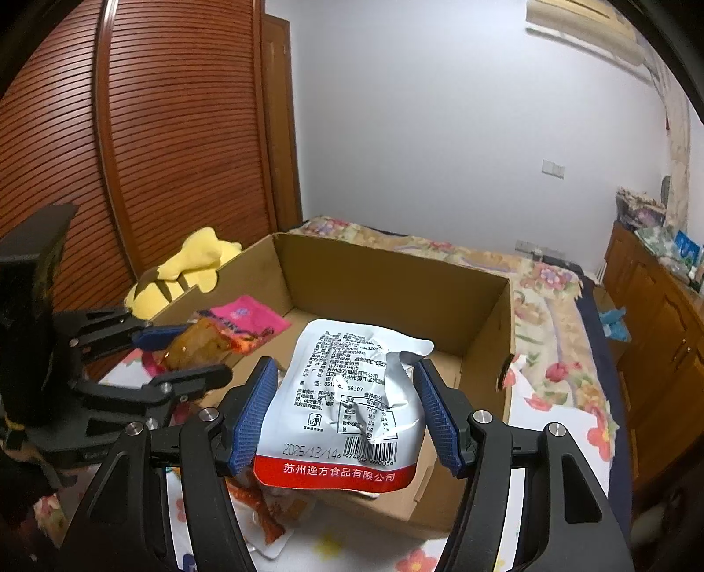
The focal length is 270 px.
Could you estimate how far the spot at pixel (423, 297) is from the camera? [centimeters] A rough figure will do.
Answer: ~30 cm
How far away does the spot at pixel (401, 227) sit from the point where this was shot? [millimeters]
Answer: ~2048 mm
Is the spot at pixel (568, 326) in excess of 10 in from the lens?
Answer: Yes
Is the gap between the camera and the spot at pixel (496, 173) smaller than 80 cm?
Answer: No
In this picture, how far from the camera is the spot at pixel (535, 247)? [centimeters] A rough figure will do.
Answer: ~160 cm
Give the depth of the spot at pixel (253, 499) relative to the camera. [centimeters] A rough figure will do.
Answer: ~17 cm
